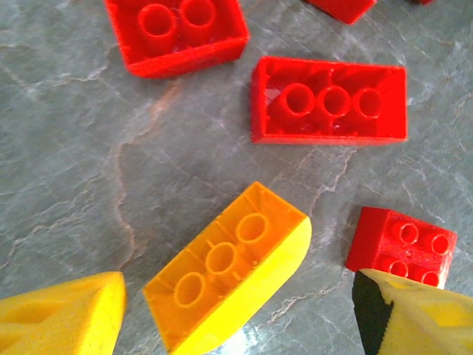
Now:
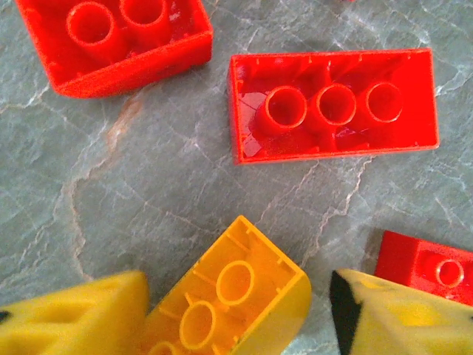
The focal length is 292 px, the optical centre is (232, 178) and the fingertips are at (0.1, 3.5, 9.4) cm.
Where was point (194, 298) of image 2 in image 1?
[215, 242]
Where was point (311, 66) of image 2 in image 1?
[319, 70]
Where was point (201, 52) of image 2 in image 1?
[236, 52]
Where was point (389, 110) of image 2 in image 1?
[373, 110]
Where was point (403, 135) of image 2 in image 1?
[382, 130]
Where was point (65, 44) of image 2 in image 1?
[133, 33]
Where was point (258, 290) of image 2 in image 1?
[271, 232]
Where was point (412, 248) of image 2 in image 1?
[383, 218]
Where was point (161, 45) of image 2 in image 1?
[208, 43]
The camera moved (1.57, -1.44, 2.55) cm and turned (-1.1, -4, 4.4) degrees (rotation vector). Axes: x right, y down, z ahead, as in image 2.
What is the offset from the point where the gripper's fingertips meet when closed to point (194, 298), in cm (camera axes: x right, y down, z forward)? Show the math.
Match in image 1: (215, 242)
Lens distortion: small
With the camera's turn undone = (215, 242) rotated by (1.1, 4, -4.4) degrees = (240, 236)
Shift in y = 236 - 298 = -62 px
Pixels from centre = 236 - 178 = 58 px
Depth = (focal length · move down - pixels from centre · move ahead) / shift = (292 · (-1.44) - 58 · 2.55) / (-62) = (-420.48 - 147.9) / (-62) = -568.38 / (-62) = 9.2 cm
Right of the camera = (x - centre x) · depth / focal length = (194 - 232) · 9.2 / 292 = -1.2 cm
Down from the camera = (y - centre y) · depth / focal length = (298 - 178) · 9.2 / 292 = 3.8 cm
From the fingertips = (right, down, depth) - fingertips = (-1.2, 3.8, 9.2) - (0.1, 3.5, 9.4) = (-1.3, 0.3, -0.2) cm
Would closing now pinch that exact spot? yes
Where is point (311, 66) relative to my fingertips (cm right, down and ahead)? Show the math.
Match in image 1: (319, 70)
Lens distortion: small
With the camera's turn undone = (319, 70) rotated by (1.1, 4, -4.4) degrees = (333, 54)
Shift in x = 333 - 311 = 22 px
Pixels from centre = 333 - 232 = 101 px
Depth = (focal length · move right - pixels from centre · move ahead) / shift = (292 · 1.57 - 101 · 2.55) / 22 = (458.44 - 257.55) / 22 = 200.89 / 22 = 9.1 cm
Right of the camera = (x - centre x) · depth / focal length = (311 - 232) · 9.1 / 292 = 2.5 cm
Down from the camera = (y - centre y) · depth / focal length = (66 - 178) · 9.1 / 292 = -3.5 cm
From the fingertips = (right, down, depth) - fingertips = (2.5, -3.5, 9.1) - (0.1, 3.5, 9.4) = (2.4, -7.0, -0.3) cm
Would closing now pinch that exact spot? no
